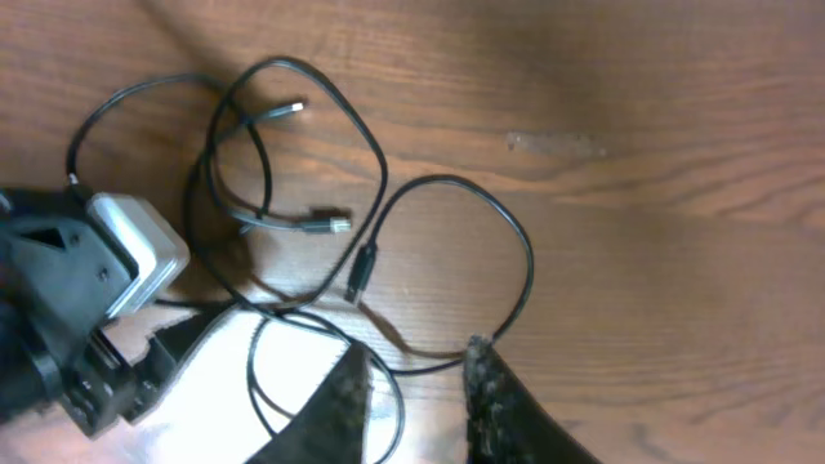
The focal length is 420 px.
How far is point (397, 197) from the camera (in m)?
0.320
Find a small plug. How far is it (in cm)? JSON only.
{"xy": [368, 253], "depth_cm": 31.9}
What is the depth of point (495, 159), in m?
0.325
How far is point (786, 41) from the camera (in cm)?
33.9
